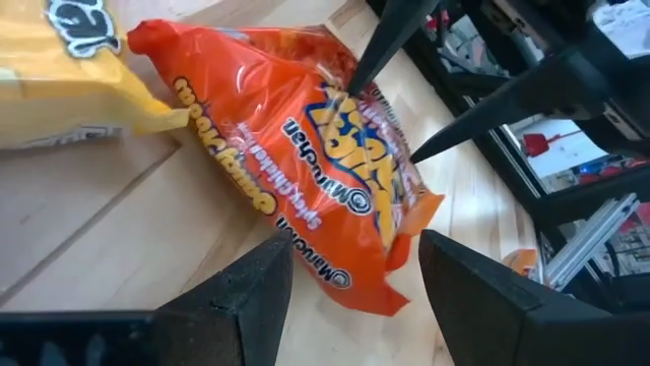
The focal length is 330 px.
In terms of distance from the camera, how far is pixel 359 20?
298 millimetres

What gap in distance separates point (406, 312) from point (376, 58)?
13.9 centimetres

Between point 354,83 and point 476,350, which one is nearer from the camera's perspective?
point 476,350

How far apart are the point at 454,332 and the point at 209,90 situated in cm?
10.9

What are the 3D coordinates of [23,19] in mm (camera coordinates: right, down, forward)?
(-74, -41, 80)

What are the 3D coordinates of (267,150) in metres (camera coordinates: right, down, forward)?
(-0.023, -0.013, 0.124)

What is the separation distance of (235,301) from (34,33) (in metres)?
0.082

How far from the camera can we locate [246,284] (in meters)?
0.068

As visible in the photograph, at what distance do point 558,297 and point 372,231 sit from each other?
0.072 m

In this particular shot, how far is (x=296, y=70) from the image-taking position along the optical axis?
140 mm

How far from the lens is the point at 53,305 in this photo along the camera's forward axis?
88 mm

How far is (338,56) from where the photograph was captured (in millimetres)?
168

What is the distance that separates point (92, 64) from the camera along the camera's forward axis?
85 millimetres

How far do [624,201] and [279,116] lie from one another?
43.6 cm

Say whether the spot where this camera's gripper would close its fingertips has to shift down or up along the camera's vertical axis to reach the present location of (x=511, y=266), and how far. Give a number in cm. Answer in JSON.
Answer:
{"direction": "down", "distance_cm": 4.8}

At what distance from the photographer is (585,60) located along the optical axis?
0.132m

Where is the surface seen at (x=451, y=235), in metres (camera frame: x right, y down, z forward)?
(0.098, 0.039, 0.261)

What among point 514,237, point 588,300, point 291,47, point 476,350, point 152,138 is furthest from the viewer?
point 588,300

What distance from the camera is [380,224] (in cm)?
13.4

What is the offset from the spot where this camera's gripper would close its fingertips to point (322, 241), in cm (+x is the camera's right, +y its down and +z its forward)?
(-1.2, 0.2, 1.5)

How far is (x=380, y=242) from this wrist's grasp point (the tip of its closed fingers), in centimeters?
2.3

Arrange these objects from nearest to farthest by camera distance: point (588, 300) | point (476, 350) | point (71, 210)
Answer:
point (476, 350), point (71, 210), point (588, 300)

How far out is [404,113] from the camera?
0.951 ft

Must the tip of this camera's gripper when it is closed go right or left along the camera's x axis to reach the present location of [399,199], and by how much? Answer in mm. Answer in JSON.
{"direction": "right", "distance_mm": 23}

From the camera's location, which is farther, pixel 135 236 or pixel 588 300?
pixel 588 300

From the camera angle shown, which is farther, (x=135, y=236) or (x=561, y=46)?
(x=561, y=46)

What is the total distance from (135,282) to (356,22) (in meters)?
0.273
